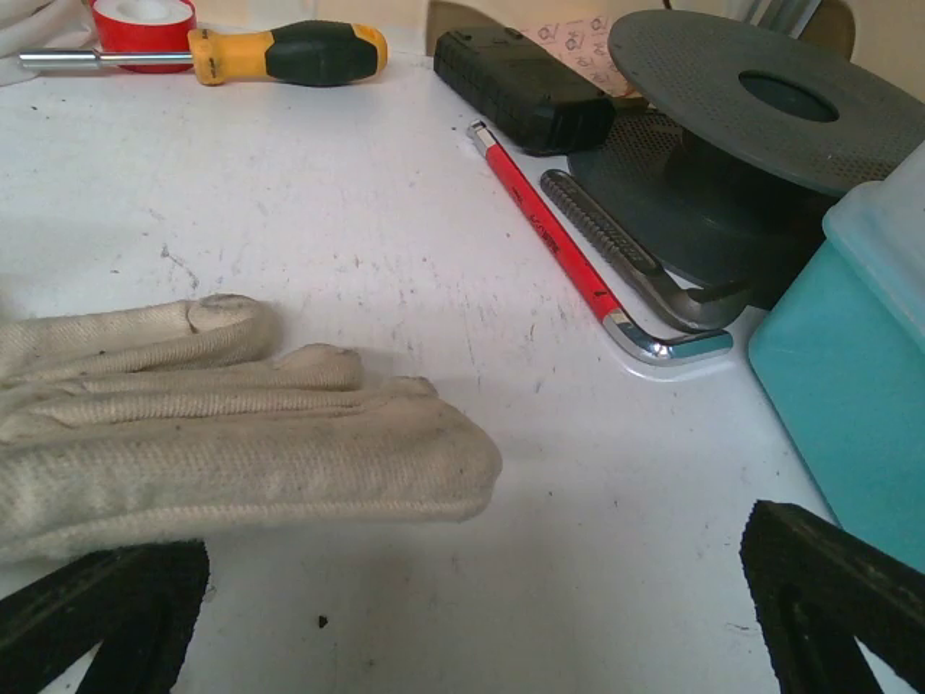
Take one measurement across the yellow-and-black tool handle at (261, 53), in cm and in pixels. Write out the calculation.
Actual size: about 10.7 cm
Edge pixels: (191, 53), (386, 53)
Size in pixels = 386 - 191 = 195 px
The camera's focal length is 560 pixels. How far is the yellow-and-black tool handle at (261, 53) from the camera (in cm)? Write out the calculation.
Depth = focal length * actual size / size in pixels = 560 * 10.7 / 195 = 30.7 cm
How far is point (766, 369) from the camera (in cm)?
23.1
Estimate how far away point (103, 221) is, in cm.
22.6
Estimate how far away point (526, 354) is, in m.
0.227
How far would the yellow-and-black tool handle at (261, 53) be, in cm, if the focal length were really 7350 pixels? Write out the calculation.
Depth = focal length * actual size / size in pixels = 7350 * 10.7 / 195 = 403.3 cm
